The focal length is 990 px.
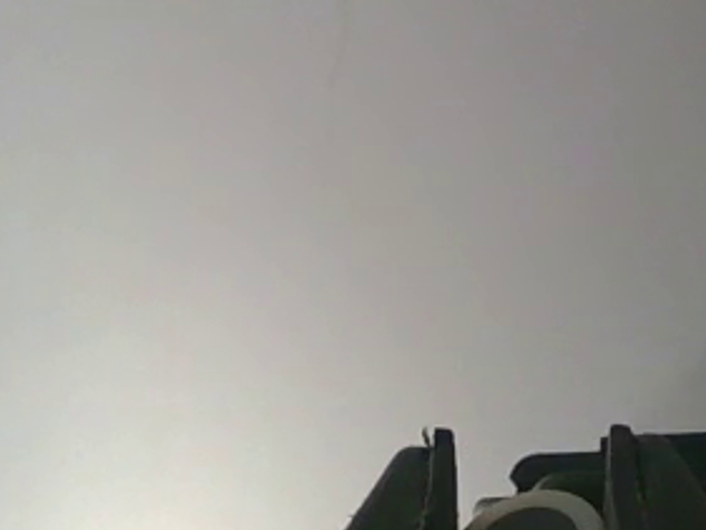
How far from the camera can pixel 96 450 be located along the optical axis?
72.8cm

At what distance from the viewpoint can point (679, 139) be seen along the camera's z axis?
0.620m

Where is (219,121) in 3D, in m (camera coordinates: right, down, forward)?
(-0.089, -0.098, 0.681)

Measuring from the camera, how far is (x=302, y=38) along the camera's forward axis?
2.167 ft

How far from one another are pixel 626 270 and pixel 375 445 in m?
0.209

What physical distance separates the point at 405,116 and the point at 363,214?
0.237 feet

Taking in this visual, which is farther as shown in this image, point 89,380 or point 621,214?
point 89,380

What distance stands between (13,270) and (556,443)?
391 mm

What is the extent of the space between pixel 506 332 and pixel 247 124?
0.736ft

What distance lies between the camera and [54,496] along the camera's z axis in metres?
0.739

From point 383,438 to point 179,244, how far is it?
0.191 metres

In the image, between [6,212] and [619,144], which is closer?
[619,144]

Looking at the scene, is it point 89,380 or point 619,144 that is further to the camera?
point 89,380

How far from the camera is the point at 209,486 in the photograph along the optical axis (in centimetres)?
71.7

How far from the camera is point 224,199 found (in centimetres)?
68.7

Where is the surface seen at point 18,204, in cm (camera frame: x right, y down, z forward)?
(-22.7, -4.3, 71.4)

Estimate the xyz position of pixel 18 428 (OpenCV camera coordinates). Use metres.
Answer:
(-0.227, 0.110, 0.736)

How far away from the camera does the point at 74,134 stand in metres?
0.701

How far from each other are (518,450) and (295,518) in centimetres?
16.1

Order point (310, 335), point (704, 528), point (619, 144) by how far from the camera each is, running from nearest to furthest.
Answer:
1. point (704, 528)
2. point (619, 144)
3. point (310, 335)

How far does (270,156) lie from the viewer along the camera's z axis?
67.7 centimetres

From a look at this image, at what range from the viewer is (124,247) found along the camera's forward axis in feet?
2.312

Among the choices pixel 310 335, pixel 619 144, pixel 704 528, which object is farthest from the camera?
pixel 310 335
